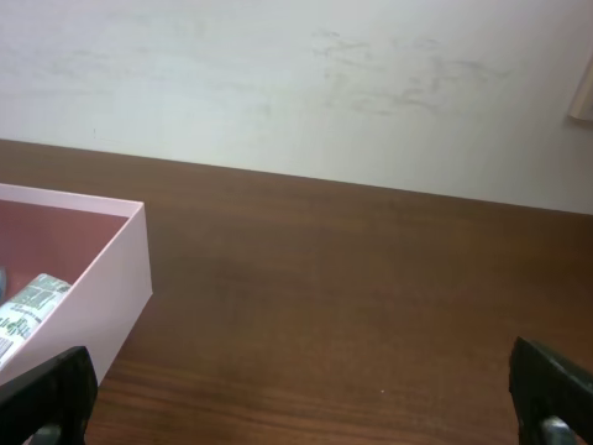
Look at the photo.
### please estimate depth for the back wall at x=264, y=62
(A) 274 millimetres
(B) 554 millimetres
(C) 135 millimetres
(B)

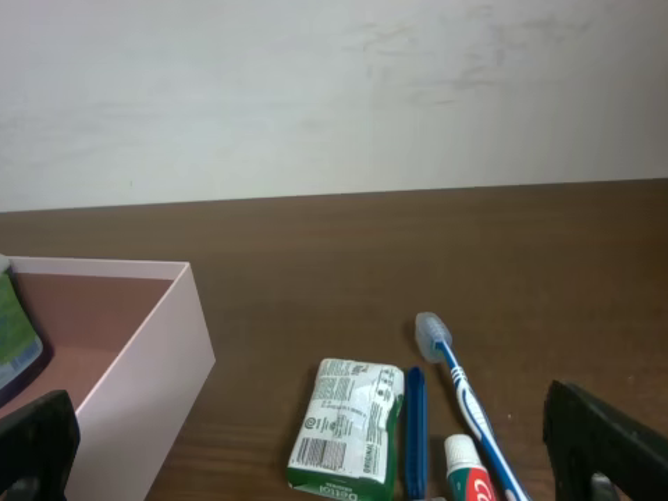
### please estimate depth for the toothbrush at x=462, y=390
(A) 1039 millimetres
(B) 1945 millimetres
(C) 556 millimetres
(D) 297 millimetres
(D)

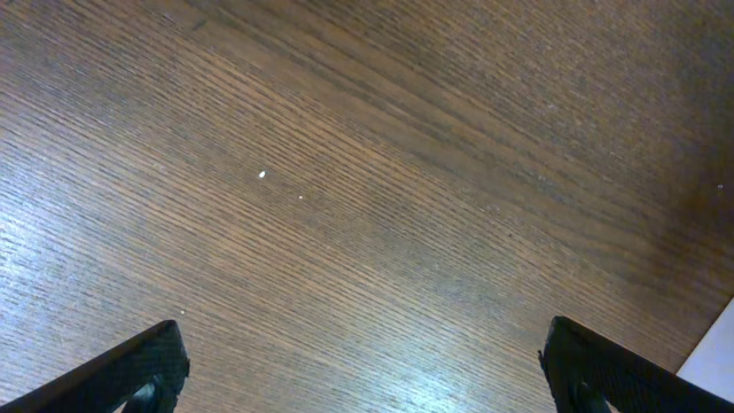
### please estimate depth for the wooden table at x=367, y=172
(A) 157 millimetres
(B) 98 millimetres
(A)

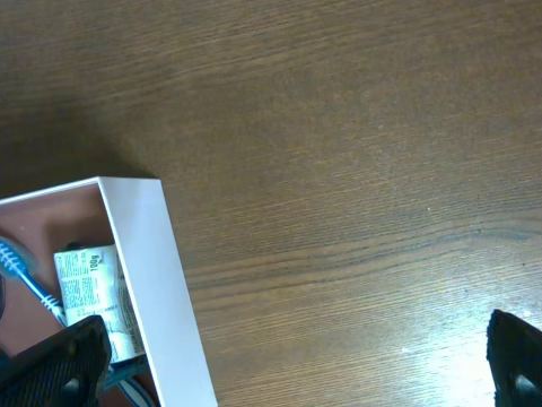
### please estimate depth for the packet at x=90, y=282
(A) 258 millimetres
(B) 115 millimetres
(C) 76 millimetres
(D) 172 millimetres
(A)

